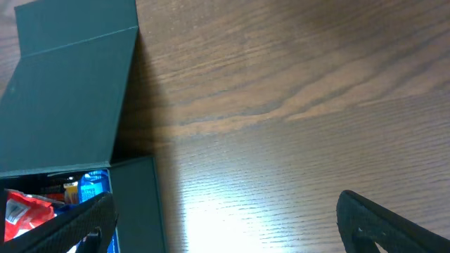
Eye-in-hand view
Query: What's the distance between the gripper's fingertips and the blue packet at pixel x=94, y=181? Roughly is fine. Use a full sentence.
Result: Right now, the blue packet at pixel x=94, y=181 is 18 cm from the gripper tips.
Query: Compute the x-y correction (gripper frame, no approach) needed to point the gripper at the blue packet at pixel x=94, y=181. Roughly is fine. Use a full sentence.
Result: The in-plane displacement from the gripper axis to the blue packet at pixel x=94, y=181 amounts to 13 cm left and 7 cm down.
